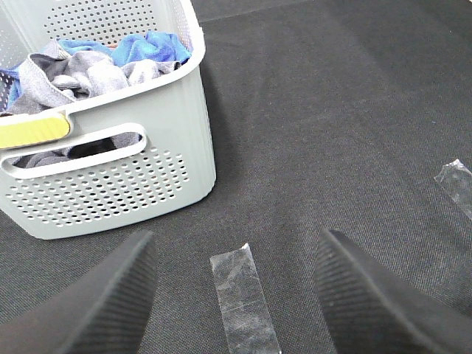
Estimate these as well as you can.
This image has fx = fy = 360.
Along the approach direction, how far must the gripper still advance to reach the blue cloth at pixel (150,46)? Use cm. Roughly is fine.

It's 42 centimeters.

sideways offset the grey perforated basket at pixel (118,184) vs gripper
Use cm. Roughly is fine.

Something like 11 centimeters to the left.

how much do i slide the jaws over and up or down so they're lined up on the grey-lavender towel at pixel (85,74)
Use cm. Roughly is fine.

17 centimeters to the left and 1 centimeter up, roughly.

What lateral offset separates the blue cloth at pixel (150,46) from the gripper's fingertips? Use cm. Roughly is fine.

Close to 11 centimeters to the left.

